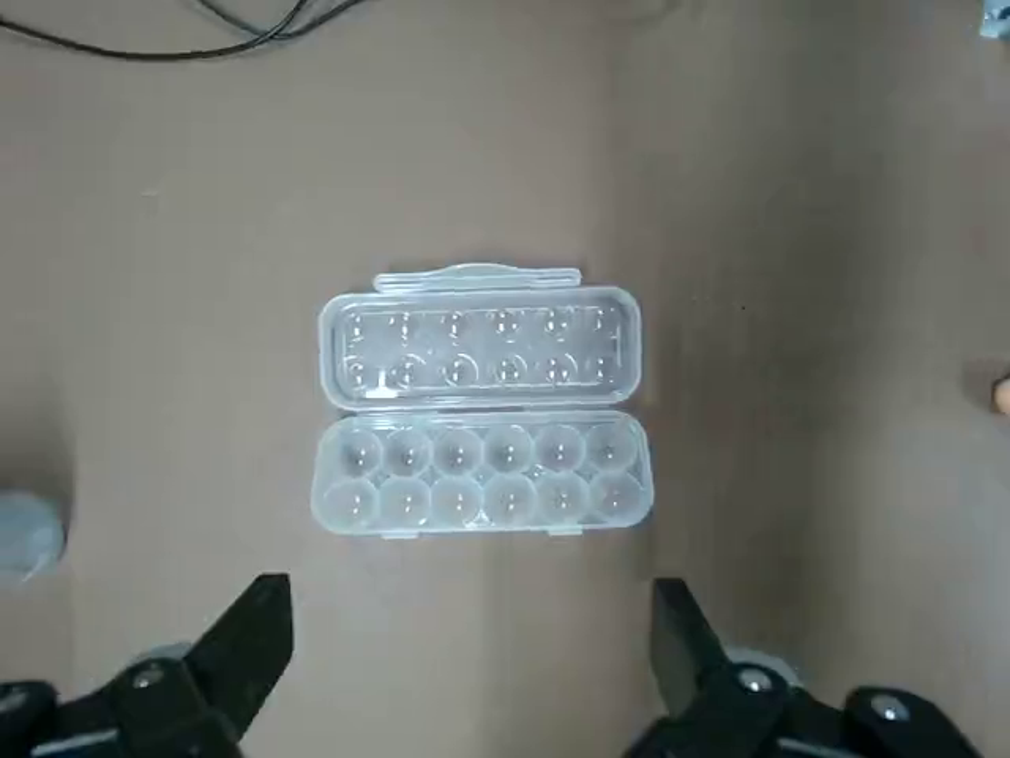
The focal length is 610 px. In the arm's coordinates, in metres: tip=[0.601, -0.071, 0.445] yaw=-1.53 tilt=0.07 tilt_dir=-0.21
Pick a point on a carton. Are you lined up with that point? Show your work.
Carton: pixel (482, 406)
Going straight down, the gripper lands at: (498, 413)
Gap right in the image ≈ -0.016 m
Gap up in the image ≈ 0.007 m
Image right, in the arm's axes = (cos(yaw), sin(yaw)) = (cos(-1.53), sin(-1.53)) = (0.041, -0.999)
Image up, in the arm's axes = (-sin(yaw), cos(yaw)) = (0.999, 0.041)
Move = gap right * image right + gap up * image up = -0.016 * (0.041, -0.999) + 0.007 * (0.999, 0.041) = (0.006, 0.016) m
Goal = tip + move = (0.601, -0.071) + (0.006, 0.016) = (0.607, -0.055) m
Length of the move = sqrt(0.006^2 + 0.016^2) = 0.017 m
Lined up (within 0.02 m)? 0.017 < 0.02, so yes
